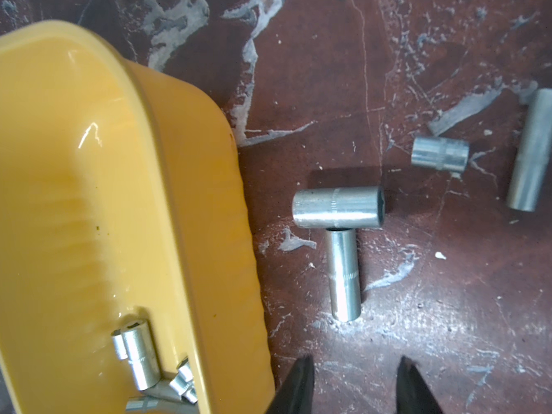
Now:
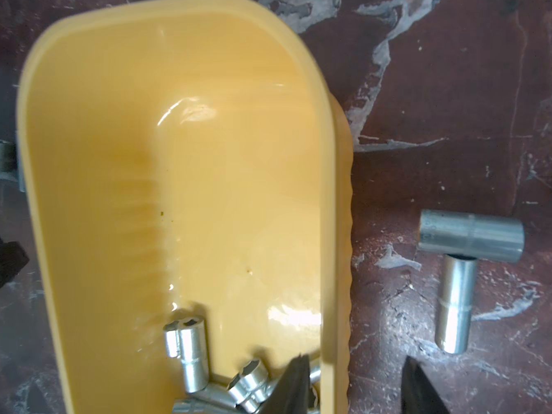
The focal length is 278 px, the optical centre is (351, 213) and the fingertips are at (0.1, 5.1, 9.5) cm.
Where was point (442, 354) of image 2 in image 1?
[348, 326]
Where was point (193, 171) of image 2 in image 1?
[115, 184]
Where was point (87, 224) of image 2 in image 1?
[17, 244]
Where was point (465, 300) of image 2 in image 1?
[348, 269]
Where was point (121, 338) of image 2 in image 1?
[67, 345]
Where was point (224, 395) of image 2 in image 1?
[169, 389]
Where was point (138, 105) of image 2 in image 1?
[53, 131]
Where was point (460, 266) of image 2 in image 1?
[337, 238]
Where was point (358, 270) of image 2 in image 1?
[266, 256]
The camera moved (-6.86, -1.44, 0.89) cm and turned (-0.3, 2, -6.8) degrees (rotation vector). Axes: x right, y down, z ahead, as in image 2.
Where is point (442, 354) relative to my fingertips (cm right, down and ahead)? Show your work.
Match in image 1: (348, 326)
Lens distortion: small
Without the rotation = (348, 326) rotated by (0.3, -2, 6.8) degrees = (325, 323)
Disparity in x = 325 - 442 = -117 px
Pixels from centre = 325 - 351 = -26 px
Depth = (focal length * move right - pixels from centre * move ahead) / disparity = (278 * (-6.86) - (-26) * 0.89) / (-117) = (-1907.08 - (-23.14)) / (-117) = -1883.94 / (-117) = 16.1 cm
Right of the camera ~ 5.3 cm
Down from the camera ~ 7.7 cm
From the fingertips = (right, down, depth) - fingertips = (5.3, 7.7, 16.1) - (0.1, 5.1, 9.5) = (5.2, 2.6, 6.6) cm
If I closed now, would that point be between the fingertips? no
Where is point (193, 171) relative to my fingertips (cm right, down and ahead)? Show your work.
Match in image 1: (115, 184)
Lens distortion: small
Without the rotation = (115, 184) rotated by (0.3, -2, 6.8) degrees = (103, 152)
Disparity in x = 103 - 193 = -90 px
Pixels from centre = 103 - 351 = -248 px
Depth = (focal length * move right - pixels from centre * move ahead) / disparity = (278 * (-6.86) - (-248) * 0.89) / (-90) = (-1907.08 - (-220.72)) / (-90) = -1686.36 / (-90) = 18.7 cm
Right of the camera ~ -10.6 cm
Down from the camera ~ -2.6 cm
From the fingertips = (right, down, depth) - fingertips = (-10.6, -2.6, 18.7) - (0.1, 5.1, 9.5) = (-10.7, -7.7, 9.2) cm
If I closed now, would that point be between the fingertips? no
